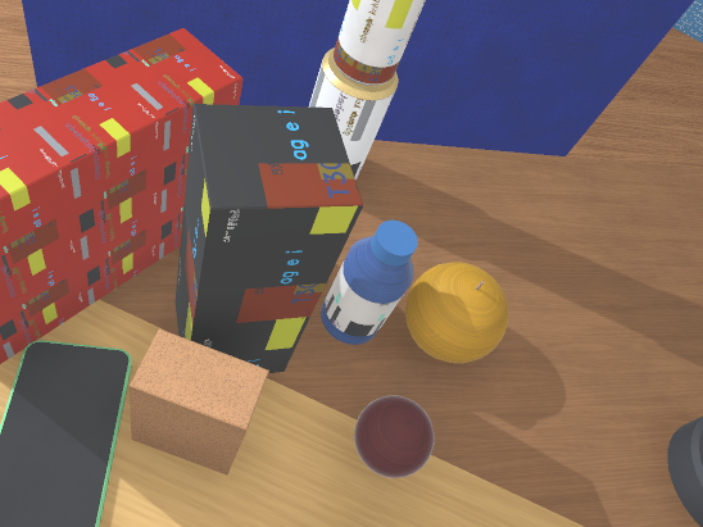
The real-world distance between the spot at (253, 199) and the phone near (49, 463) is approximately 23.5 cm.
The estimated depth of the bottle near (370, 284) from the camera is 43.3 cm.
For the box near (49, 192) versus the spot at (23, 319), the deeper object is the spot at (23, 319).
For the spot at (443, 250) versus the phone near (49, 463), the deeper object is the spot at (443, 250).
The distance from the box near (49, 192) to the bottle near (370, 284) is 21.4 cm.
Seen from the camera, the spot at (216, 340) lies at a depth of 39.2 cm.
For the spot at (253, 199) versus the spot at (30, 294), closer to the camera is the spot at (253, 199).
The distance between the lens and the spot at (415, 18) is 45.2 cm.
